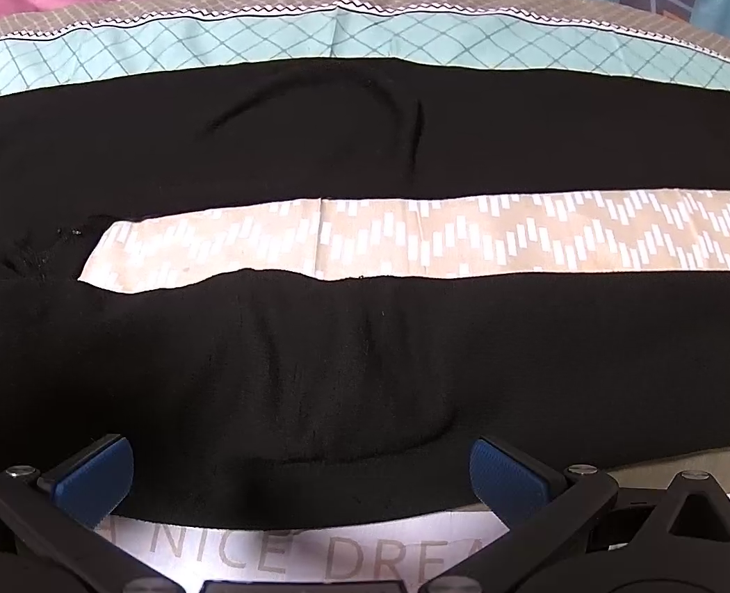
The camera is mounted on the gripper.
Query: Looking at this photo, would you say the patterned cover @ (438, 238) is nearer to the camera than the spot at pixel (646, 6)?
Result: yes
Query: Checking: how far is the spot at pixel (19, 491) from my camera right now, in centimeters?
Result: It's 7.1 centimeters away.
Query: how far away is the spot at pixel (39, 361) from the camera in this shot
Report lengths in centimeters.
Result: About 22.8 centimeters.
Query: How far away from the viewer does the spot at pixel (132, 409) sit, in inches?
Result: Looks like 8.5 inches.
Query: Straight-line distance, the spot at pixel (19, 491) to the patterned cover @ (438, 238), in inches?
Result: That's roughly 9.2 inches.
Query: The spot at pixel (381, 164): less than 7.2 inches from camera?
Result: no
